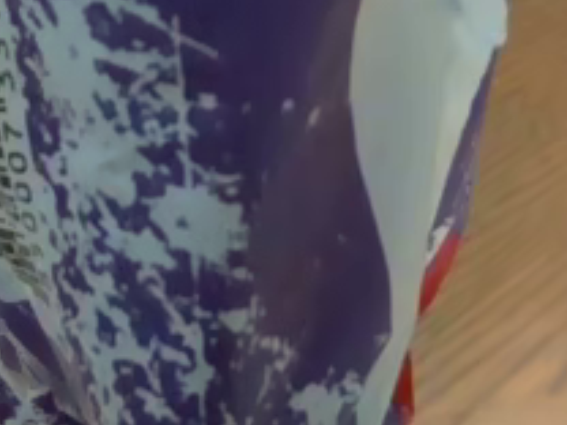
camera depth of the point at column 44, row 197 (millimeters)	59
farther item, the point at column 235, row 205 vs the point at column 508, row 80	point at column 508, row 80
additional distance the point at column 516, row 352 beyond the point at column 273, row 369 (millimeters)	283
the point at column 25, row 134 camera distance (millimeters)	60
